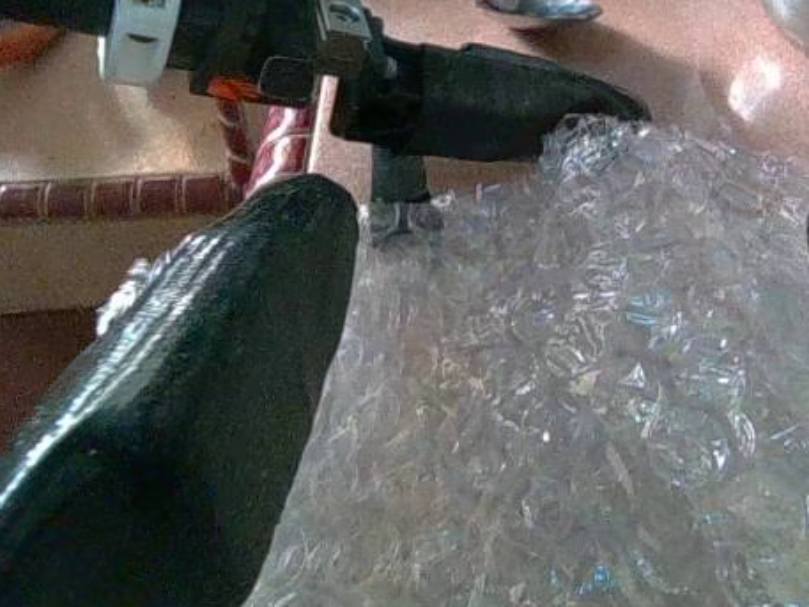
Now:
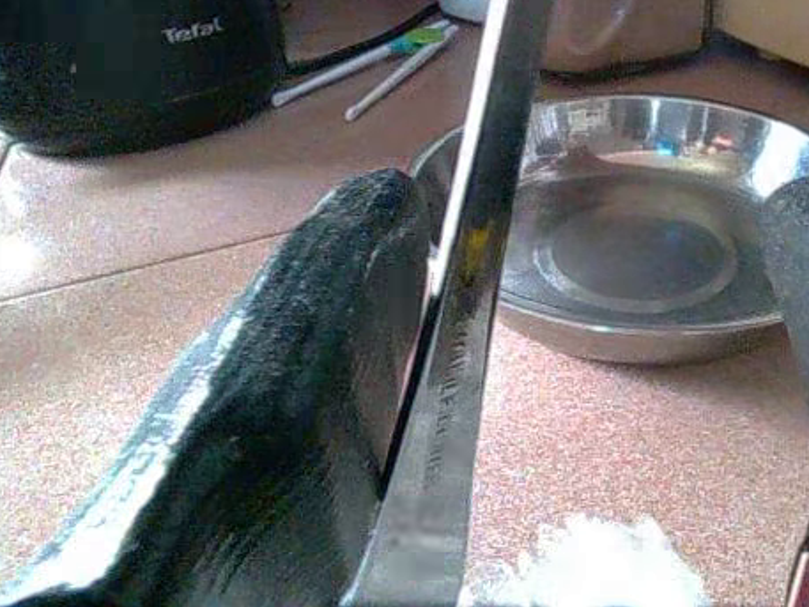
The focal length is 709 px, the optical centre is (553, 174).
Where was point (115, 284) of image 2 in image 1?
out of view
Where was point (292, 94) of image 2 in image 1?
out of view
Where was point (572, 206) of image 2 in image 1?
out of view
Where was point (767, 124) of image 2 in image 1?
out of view
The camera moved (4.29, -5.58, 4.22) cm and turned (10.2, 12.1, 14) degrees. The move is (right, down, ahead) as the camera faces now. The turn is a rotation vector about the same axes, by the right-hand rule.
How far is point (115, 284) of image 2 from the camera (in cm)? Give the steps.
Same point in image 1: out of view, so can't triangulate
Depth ≈ 24.9 cm
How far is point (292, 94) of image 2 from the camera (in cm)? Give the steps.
Same point in image 1: out of view, so can't triangulate
Depth ≈ 38.9 cm
